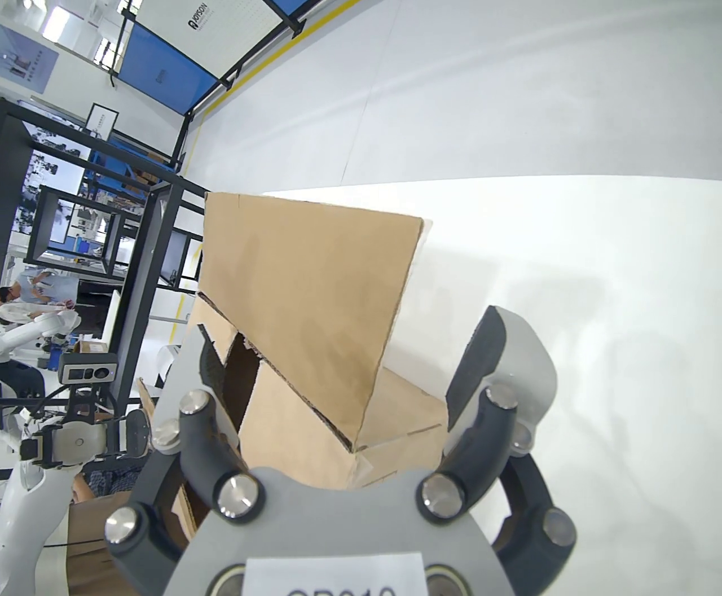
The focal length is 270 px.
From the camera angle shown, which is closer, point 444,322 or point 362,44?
point 444,322

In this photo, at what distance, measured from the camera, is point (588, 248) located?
0.689ft

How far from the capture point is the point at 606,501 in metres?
0.18

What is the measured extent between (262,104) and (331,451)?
2719 mm

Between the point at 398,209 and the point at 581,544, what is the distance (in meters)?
0.36

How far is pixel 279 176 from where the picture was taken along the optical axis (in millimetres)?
1773

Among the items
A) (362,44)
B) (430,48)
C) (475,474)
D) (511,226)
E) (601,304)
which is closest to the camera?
(475,474)

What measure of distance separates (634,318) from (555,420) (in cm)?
9.7

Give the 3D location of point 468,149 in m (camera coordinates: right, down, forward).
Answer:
(0.422, -0.555, 0.955)

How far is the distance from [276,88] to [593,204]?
2.56m

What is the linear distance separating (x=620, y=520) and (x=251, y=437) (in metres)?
0.27

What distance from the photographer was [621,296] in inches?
7.55

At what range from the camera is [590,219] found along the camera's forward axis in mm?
211

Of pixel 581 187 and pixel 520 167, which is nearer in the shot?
pixel 581 187

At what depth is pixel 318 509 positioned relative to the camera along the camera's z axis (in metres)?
0.06

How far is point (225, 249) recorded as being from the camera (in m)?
0.26

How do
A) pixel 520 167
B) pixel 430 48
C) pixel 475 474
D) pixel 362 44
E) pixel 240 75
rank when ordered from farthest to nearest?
pixel 240 75, pixel 362 44, pixel 430 48, pixel 520 167, pixel 475 474

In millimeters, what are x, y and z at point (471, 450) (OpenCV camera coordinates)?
(28, 35, 64)

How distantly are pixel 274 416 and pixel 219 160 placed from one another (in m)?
3.01

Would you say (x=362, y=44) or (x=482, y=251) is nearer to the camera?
(x=482, y=251)

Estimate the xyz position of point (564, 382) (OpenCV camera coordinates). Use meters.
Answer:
(0.168, 0.063, 0.210)

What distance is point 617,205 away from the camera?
0.655 ft

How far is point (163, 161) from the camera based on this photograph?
295.4 cm
